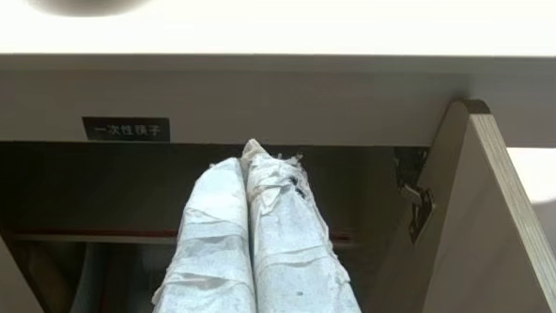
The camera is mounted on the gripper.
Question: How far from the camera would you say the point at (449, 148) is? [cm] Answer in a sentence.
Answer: It's roughly 47.3 cm from the lens.

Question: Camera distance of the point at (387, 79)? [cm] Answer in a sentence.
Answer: Its depth is about 44.0 cm.

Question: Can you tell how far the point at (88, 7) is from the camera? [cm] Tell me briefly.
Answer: 42.6 cm, roughly.

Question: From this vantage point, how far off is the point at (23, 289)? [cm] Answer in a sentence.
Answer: Its depth is about 64.9 cm.

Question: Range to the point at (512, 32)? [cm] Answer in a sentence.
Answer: I'd say 43.7 cm.

